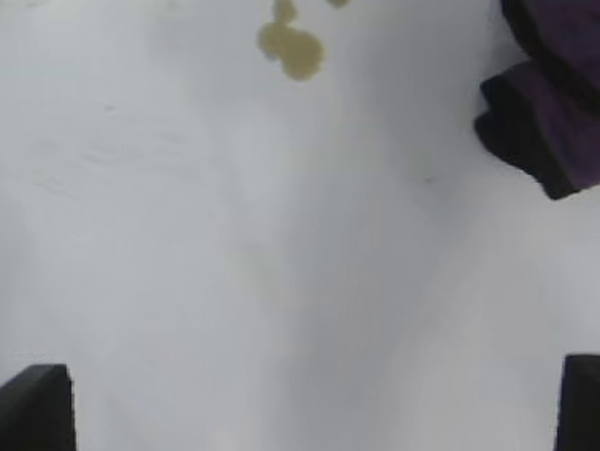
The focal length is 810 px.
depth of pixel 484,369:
12.9 in
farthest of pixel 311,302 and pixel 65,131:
Pixel 65,131
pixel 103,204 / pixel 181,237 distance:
2.1 in
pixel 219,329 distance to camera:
15.7 in
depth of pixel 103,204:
16.9 in
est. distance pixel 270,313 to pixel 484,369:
4.1 in
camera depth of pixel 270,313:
15.0 in
